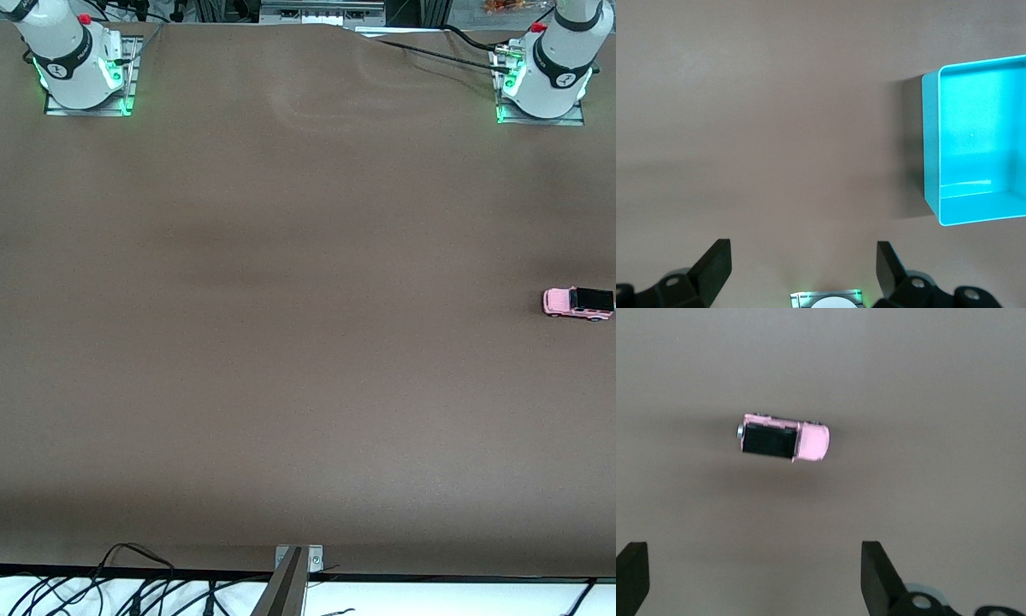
The distance from the gripper fingertips to the toy at pixel (785, 439) is what, in mm? A rough figure will do.
331 mm away.

